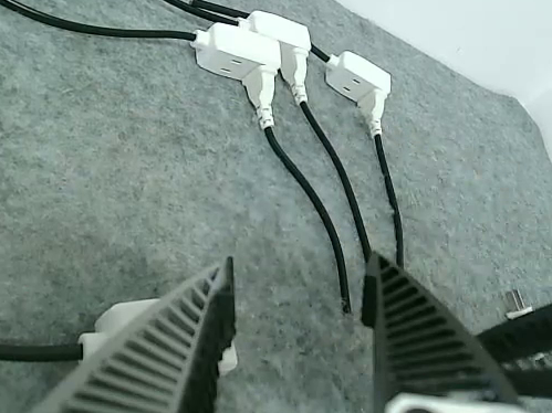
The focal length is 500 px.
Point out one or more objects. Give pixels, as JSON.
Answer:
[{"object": "white socket", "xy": [127, 321]}]

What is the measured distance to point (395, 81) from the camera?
19.92 inches

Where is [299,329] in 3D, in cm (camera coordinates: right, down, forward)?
(1.2, 6.3, 25.5)

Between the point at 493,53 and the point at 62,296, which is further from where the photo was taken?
the point at 493,53

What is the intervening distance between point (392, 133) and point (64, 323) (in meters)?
0.328

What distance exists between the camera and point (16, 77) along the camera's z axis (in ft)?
0.754

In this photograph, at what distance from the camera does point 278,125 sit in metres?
0.337

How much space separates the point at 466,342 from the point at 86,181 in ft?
0.596

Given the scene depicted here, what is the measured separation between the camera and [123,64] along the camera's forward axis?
0.277 metres

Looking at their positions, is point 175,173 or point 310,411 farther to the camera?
point 175,173

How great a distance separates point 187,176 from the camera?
0.263m

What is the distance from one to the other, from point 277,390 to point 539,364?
0.414 ft

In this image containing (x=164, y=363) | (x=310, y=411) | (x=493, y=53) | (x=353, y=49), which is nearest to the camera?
(x=164, y=363)

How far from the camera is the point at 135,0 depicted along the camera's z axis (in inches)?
12.33

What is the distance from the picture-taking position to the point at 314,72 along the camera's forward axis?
1.333 ft

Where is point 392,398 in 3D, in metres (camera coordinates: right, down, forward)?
(0.020, 0.032, 0.085)

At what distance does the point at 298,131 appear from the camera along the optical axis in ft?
1.140

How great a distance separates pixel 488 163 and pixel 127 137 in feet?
1.388
